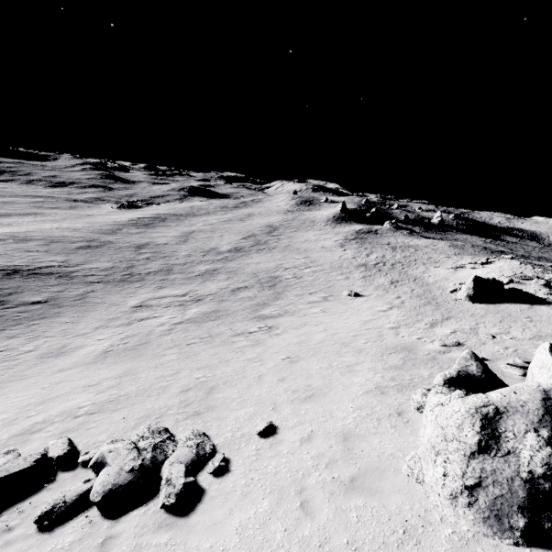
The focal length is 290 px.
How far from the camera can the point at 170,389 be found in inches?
501

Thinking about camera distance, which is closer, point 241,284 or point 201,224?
point 241,284

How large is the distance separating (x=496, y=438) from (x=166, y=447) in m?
8.29

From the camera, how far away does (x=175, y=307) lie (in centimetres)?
2676

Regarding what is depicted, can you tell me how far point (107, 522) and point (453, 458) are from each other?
7.76m

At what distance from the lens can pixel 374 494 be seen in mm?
6635

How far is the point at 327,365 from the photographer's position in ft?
46.5

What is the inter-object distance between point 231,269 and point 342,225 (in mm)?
41645

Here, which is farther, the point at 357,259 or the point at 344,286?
the point at 357,259

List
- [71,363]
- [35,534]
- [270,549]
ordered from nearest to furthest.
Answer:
1. [270,549]
2. [35,534]
3. [71,363]

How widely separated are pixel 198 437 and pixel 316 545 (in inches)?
183

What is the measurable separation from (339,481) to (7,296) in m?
30.9

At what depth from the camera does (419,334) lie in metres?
18.4

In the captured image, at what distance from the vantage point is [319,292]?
3154cm

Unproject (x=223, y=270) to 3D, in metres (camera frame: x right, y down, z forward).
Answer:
(-7.21, -0.66, 39.85)

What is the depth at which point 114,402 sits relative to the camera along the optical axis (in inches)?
468

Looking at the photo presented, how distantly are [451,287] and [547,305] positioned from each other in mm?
7755

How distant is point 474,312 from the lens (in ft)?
74.5

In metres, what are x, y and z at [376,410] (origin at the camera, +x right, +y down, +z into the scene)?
(3.41, 4.59, 10.00)

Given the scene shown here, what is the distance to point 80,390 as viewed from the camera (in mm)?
13201

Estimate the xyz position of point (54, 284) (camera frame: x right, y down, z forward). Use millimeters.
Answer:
(-22153, 889, 29217)

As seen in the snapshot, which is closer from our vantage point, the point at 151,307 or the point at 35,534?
the point at 35,534

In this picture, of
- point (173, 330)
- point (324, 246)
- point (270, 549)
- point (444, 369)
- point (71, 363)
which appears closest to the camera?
point (270, 549)
